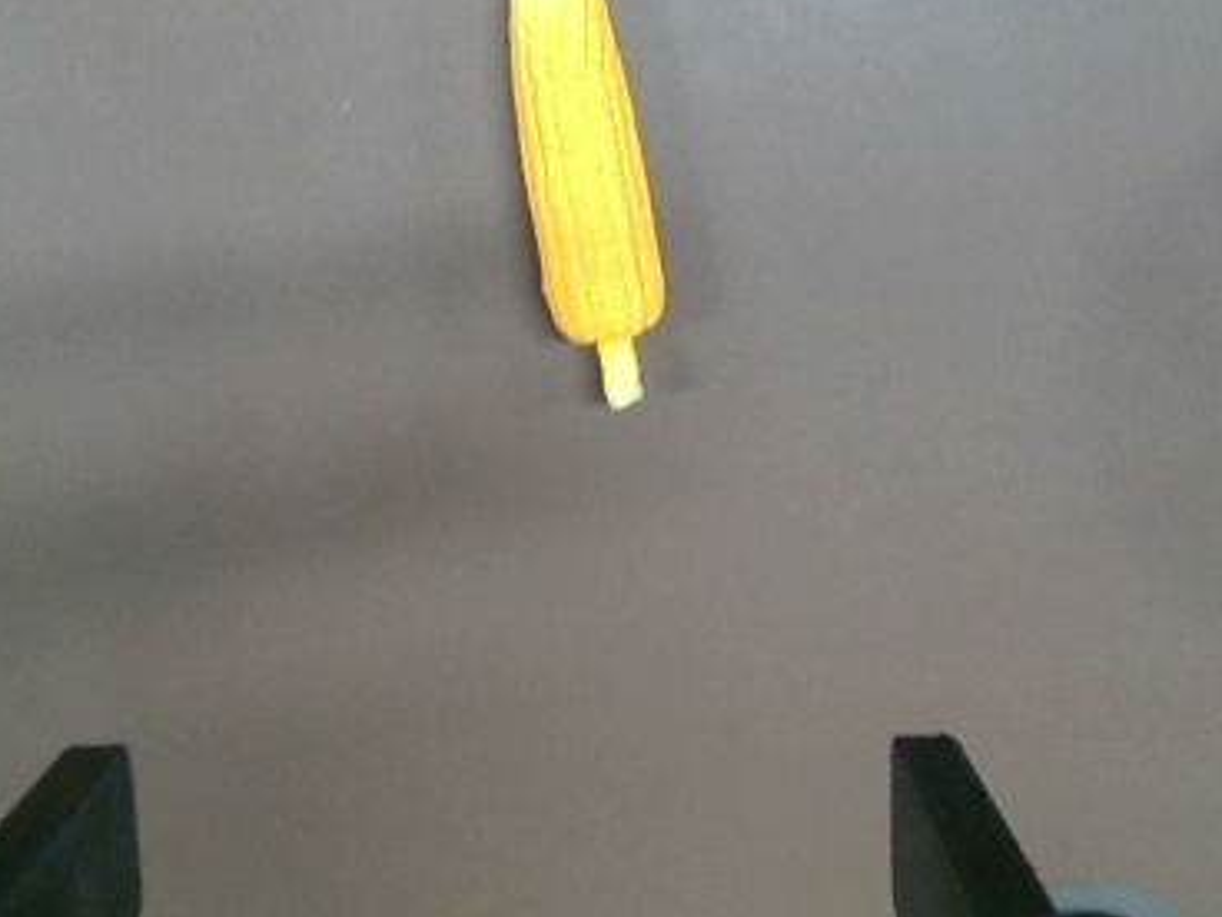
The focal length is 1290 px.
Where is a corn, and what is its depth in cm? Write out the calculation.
Position in the image: (586, 151)
Opposite edges: (518, 163), (642, 141)
Span in pixels = √((642 − 518)² + (163 − 141)²) = 126 px
Real span ≈ 5.2 cm
Distance from the camera = focal length × real span / span in pixels = 1290 × 5.2 / 126 = 53.2 cm
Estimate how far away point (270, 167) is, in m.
0.55
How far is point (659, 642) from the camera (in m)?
0.59
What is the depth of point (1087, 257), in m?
0.56
